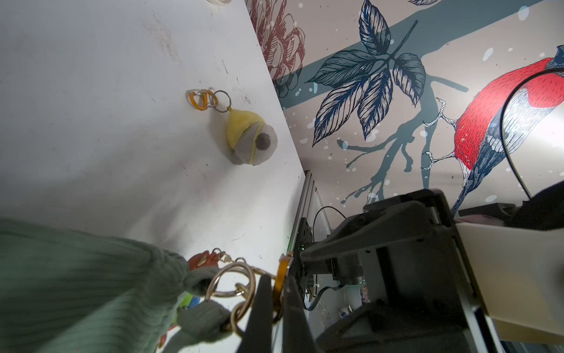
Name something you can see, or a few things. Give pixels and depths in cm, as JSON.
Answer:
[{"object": "yellow-and-grey plush keychain", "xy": [250, 140], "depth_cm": 26.7}]

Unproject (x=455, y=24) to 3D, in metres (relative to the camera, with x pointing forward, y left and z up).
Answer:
(0.445, -0.398, 0.311)

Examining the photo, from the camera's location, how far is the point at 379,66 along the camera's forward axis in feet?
1.70

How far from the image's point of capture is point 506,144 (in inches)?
20.56

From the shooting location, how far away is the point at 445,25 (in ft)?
1.48

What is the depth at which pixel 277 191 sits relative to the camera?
0.42 meters

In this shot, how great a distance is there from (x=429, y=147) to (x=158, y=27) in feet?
2.23

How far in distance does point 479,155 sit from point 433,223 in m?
0.63

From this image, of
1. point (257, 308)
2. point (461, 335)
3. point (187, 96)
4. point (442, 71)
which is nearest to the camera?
point (257, 308)

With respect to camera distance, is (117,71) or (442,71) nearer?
(117,71)

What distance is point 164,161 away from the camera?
7.55 inches

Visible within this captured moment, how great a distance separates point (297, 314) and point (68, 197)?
0.503 feet

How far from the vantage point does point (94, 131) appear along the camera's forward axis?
14.4 centimetres

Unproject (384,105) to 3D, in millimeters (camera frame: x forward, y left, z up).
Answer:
(556, -296, 175)

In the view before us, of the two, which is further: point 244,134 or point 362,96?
point 362,96

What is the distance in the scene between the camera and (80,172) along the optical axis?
13.3 cm

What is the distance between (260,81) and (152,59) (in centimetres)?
28.1

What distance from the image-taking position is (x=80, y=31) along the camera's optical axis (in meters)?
0.15
